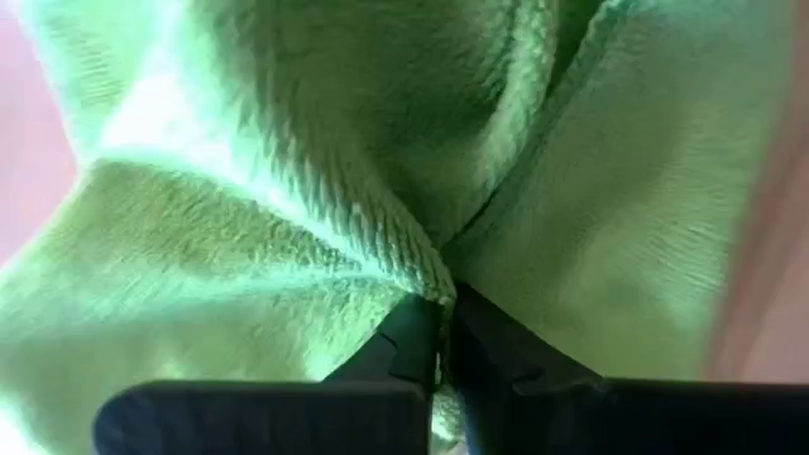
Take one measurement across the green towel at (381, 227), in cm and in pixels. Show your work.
Actual size ~ 18.1 cm
Opposite edges: (46, 227), (736, 227)
Size in the image = 736 - 46 = 690 px
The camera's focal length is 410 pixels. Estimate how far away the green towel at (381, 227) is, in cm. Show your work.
Depth = focal length * actual size / size in the image = 410 * 18.1 / 690 = 10.8 cm
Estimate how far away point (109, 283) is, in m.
0.116
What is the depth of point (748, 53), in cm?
8.5
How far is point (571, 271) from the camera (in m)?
0.102
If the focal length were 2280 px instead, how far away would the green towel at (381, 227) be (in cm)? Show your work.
Depth = focal length * actual size / size in the image = 2280 * 18.1 / 690 = 59.8 cm
